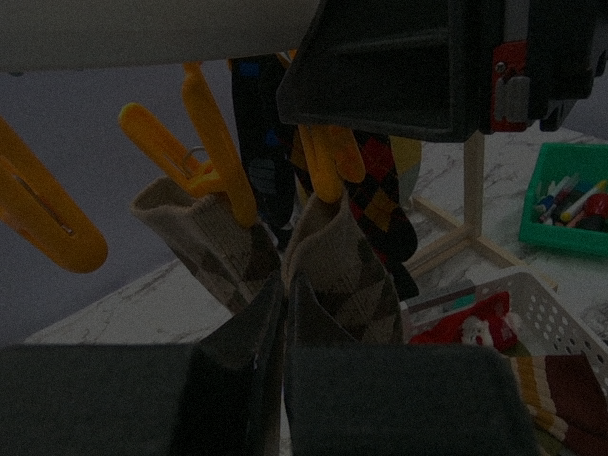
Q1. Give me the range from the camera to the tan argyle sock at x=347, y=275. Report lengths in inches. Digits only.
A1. 6.7

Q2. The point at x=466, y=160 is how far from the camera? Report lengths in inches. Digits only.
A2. 19.2

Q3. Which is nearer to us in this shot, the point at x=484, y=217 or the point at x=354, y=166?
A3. point at x=354, y=166

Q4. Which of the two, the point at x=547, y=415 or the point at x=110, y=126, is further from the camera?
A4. point at x=110, y=126

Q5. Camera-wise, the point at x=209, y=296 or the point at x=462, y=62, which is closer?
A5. point at x=462, y=62

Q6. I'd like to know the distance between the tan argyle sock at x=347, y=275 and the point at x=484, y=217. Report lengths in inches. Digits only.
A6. 20.5

